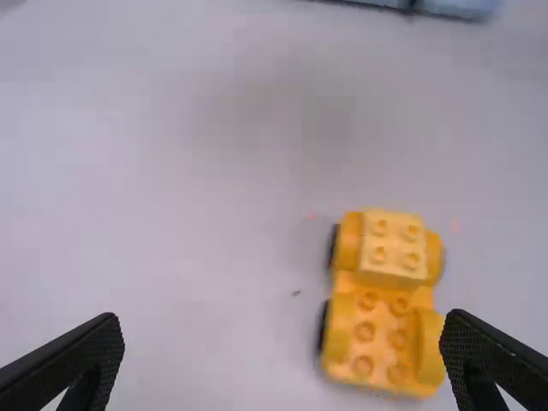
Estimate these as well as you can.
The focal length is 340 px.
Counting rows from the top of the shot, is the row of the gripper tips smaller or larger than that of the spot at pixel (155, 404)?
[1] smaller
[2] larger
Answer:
1
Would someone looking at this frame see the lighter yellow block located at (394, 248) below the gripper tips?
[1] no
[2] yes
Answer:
1
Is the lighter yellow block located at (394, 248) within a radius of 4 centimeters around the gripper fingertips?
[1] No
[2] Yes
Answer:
1
